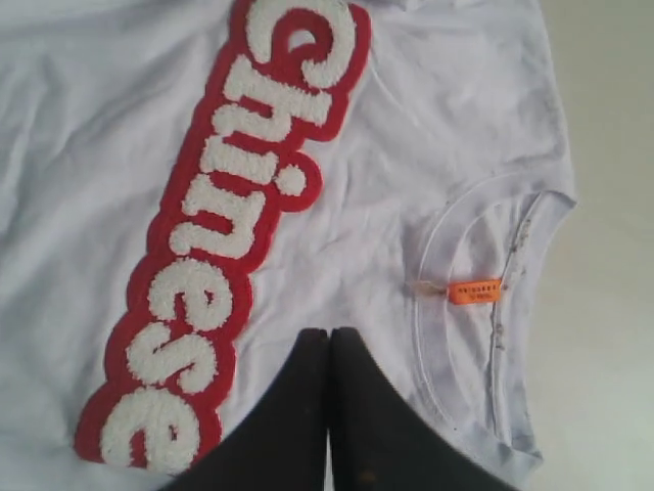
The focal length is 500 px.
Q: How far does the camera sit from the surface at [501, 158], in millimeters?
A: 345 mm
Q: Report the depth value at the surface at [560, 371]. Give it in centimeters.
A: 33.0 cm
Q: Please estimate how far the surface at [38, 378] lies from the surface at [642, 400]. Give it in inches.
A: 14.5 in
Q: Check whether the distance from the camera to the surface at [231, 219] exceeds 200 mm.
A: yes
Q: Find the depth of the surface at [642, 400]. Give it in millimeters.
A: 341 mm
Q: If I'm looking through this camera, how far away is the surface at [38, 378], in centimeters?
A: 25.3 cm
